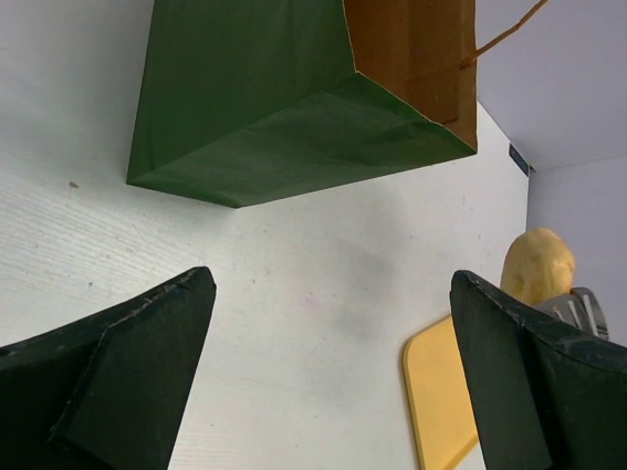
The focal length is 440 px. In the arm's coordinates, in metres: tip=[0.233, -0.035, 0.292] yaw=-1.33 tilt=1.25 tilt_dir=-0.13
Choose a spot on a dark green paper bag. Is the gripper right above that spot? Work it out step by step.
Dark green paper bag: at (259, 112)
Spot straight below the gripper: (76, 297)
Offset right in the image ≈ 0.021 m
Offset up in the image ≈ 0.096 m
Image right, in the arm's axes = (cos(yaw), sin(yaw)) = (cos(-1.33), sin(-1.33)) = (0.238, -0.971)
Image up, in the arm's axes = (-sin(yaw), cos(yaw)) = (0.971, 0.238)
Move = offset right · image right + offset up · image up = 0.021 · (0.238, -0.971) + 0.096 · (0.971, 0.238) = (0.098, 0.002) m
Goal = tip + move = (0.233, -0.035) + (0.098, 0.002) = (0.331, -0.033) m
Length of the move = √(0.098² + 0.002²) = 0.098 m
Lined up (within 0.02 m)? 0.098 ≥ 0.02, so no
